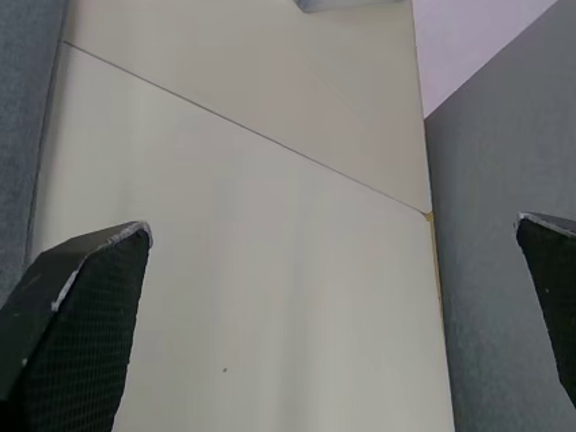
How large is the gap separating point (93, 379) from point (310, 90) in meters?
0.330

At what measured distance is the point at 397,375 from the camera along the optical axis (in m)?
0.294

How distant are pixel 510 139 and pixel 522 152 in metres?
0.022

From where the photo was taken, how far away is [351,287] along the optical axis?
1.010ft

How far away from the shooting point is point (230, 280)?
26.1 centimetres

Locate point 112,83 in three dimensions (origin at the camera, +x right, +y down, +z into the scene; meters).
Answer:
(-0.093, -0.070, 0.279)

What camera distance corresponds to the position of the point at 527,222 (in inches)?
4.00

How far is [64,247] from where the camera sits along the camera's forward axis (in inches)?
3.16

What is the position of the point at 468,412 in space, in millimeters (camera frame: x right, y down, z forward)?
(111, 120, 333)

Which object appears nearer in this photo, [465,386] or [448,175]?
[465,386]

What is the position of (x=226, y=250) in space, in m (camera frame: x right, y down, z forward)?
(-0.031, 0.017, 0.269)

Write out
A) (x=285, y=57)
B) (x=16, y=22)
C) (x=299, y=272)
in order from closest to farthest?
(x=16, y=22)
(x=299, y=272)
(x=285, y=57)

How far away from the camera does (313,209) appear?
1.059 ft

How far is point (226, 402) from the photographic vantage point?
0.754ft

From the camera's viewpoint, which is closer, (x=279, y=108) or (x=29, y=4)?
(x=29, y=4)

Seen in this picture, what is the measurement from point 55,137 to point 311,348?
159mm

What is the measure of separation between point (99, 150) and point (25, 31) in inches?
2.38

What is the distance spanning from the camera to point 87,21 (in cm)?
29.1

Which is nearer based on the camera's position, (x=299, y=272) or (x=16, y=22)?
(x=16, y=22)

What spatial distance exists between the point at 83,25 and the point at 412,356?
0.260 m

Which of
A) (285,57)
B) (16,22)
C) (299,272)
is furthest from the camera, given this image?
(285,57)

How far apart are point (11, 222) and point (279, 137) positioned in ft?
0.622

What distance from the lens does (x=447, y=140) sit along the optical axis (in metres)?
0.478
